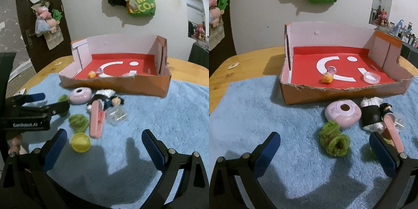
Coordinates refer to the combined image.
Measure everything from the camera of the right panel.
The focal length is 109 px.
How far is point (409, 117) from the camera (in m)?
0.175
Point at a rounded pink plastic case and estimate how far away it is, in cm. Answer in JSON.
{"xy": [342, 113], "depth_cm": 14.3}
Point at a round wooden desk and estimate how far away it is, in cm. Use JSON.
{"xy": [241, 62], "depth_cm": 30.0}
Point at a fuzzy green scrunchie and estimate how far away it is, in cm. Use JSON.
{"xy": [335, 142], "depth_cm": 11.3}
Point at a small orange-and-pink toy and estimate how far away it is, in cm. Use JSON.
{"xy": [328, 75], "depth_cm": 20.1}
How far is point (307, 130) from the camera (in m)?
0.147
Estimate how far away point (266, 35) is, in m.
0.990
